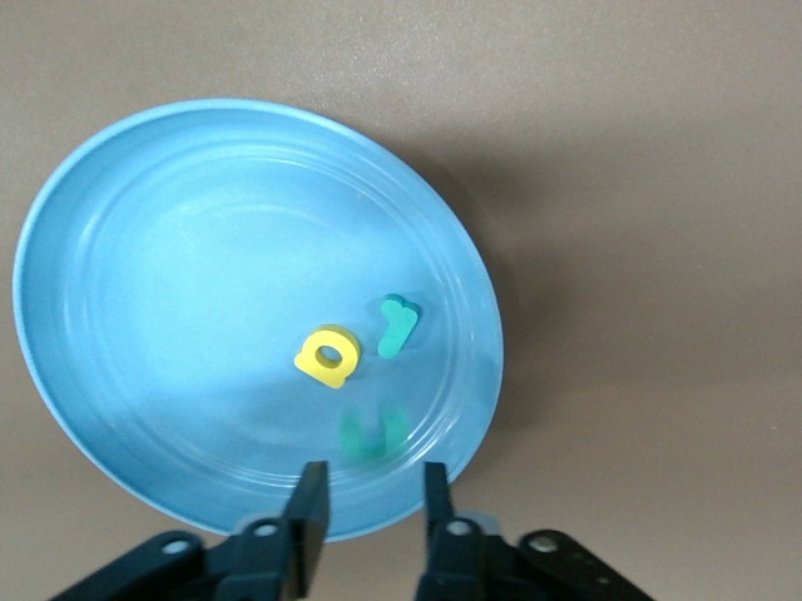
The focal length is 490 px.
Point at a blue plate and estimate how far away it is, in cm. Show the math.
Pixel: (138, 249)
Edges: (12, 302), (501, 335)
Size in pixels = √((501 − 12)² + (335 − 302)²) = 490 px
Physical size ≈ 19.2 cm
Distance = focal length × physical size / size in pixels = 490 × 19.2 / 490 = 19.2 cm
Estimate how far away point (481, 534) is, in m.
0.116
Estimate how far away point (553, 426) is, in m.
0.229
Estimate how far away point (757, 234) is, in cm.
19.3
